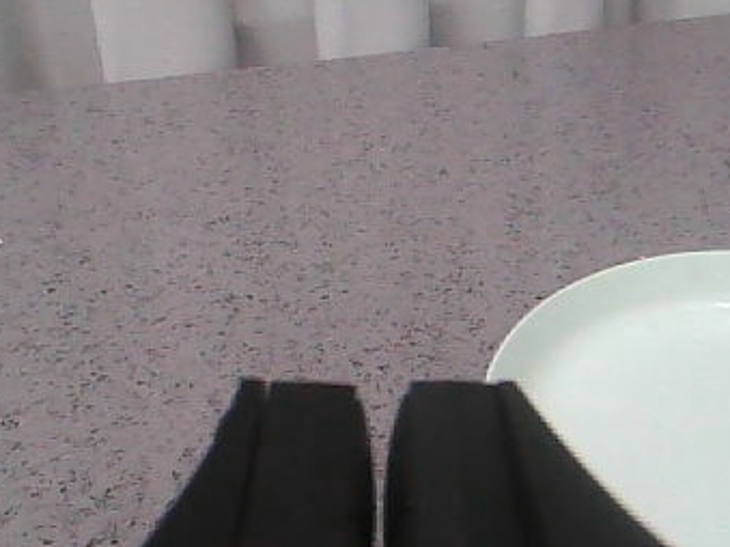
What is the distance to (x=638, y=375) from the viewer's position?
1.207ft

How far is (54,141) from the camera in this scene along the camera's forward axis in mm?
573

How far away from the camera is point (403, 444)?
105mm

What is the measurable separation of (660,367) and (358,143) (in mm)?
225

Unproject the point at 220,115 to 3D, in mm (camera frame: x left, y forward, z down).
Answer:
(80, 585, -88)

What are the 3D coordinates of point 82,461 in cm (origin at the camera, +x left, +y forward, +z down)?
(9.4, 36.1, 6.3)

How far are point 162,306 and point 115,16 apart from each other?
25.7cm

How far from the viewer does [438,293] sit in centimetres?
42.4

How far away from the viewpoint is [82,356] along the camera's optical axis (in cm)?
41.0

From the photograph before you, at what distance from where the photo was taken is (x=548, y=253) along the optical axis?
1.451 feet

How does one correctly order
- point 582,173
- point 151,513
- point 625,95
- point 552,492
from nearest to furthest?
1. point 552,492
2. point 151,513
3. point 582,173
4. point 625,95

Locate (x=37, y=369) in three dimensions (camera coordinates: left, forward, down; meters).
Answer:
(0.123, 0.406, 0.036)

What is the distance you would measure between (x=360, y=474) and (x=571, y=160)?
42.9 cm

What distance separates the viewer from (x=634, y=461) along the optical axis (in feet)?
1.099

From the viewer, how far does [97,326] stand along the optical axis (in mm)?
425

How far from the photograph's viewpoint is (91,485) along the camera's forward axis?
13.85 inches

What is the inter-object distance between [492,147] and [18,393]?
25.6cm

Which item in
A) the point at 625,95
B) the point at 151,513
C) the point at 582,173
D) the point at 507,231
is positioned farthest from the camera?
the point at 625,95

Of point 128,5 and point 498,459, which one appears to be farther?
point 128,5

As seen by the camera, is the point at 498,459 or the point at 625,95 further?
the point at 625,95

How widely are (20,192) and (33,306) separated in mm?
107

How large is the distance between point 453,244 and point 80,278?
0.160 metres

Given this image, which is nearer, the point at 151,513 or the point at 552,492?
the point at 552,492
